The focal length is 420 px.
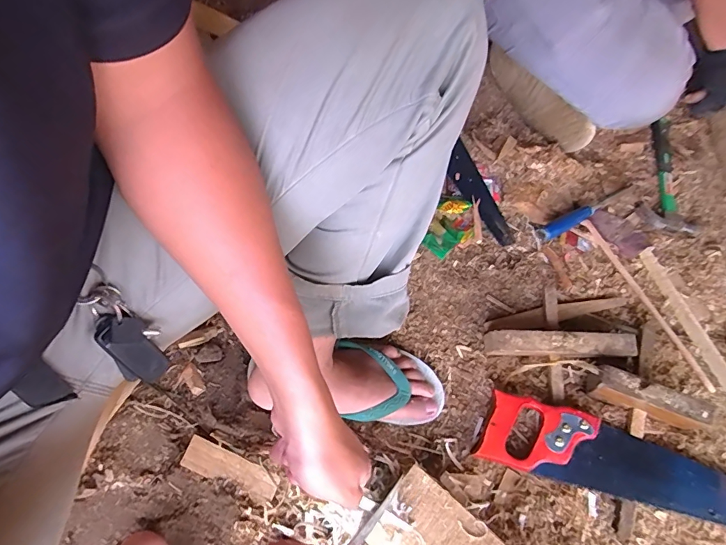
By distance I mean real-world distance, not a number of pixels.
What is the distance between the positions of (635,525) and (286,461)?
0.437 metres

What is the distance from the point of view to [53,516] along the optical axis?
332 mm

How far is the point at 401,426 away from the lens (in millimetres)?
572

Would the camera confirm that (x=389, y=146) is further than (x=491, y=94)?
No

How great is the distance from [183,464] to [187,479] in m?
0.019

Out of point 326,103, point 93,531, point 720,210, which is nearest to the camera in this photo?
point 326,103

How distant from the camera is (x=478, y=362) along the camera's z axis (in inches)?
23.89

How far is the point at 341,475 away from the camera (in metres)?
0.328

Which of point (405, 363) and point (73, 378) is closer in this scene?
point (73, 378)

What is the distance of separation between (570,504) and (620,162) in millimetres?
596

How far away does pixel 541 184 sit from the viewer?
730 millimetres

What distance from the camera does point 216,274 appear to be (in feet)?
0.967

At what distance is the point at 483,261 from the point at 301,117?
0.453 metres

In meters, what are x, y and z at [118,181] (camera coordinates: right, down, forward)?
(-0.159, -0.059, 0.276)

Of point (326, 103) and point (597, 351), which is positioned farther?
point (597, 351)

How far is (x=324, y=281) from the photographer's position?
428 millimetres

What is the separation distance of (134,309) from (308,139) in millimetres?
202

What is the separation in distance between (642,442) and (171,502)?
594 mm

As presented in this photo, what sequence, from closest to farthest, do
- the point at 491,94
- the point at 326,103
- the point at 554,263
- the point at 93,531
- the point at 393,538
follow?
1. the point at 326,103
2. the point at 393,538
3. the point at 93,531
4. the point at 554,263
5. the point at 491,94

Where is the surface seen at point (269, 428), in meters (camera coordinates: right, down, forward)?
(-0.123, 0.204, 0.557)

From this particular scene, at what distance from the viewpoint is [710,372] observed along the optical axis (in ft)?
1.905

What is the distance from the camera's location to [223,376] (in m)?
0.593

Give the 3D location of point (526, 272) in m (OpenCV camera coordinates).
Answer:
(0.252, -0.001, 0.654)
